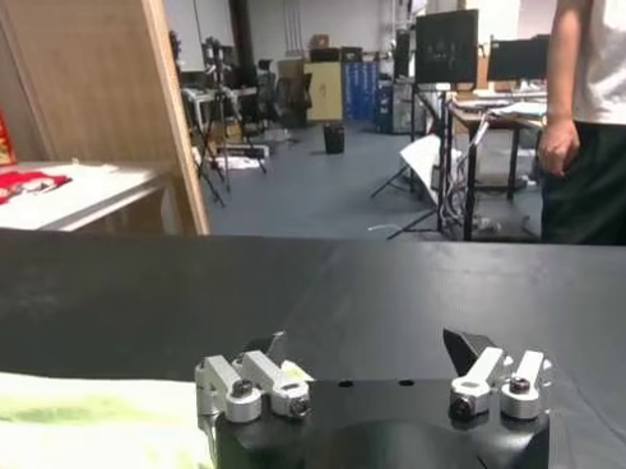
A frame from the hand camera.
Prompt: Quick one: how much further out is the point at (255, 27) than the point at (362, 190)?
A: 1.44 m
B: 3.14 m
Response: B

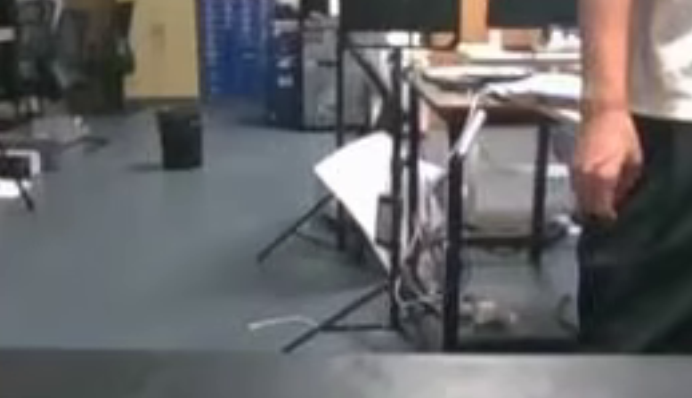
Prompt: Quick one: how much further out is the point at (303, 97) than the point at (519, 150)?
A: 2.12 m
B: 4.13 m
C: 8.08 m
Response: A

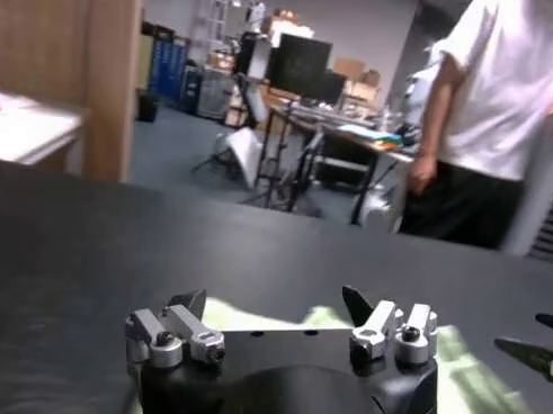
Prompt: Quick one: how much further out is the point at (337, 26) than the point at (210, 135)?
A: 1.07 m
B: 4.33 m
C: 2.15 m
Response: C

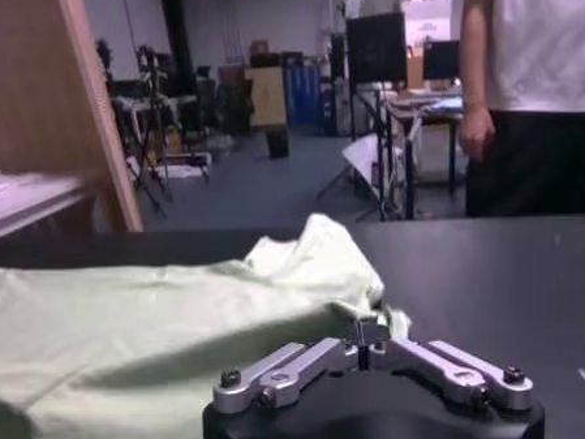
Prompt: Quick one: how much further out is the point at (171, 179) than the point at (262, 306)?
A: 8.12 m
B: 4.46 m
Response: B

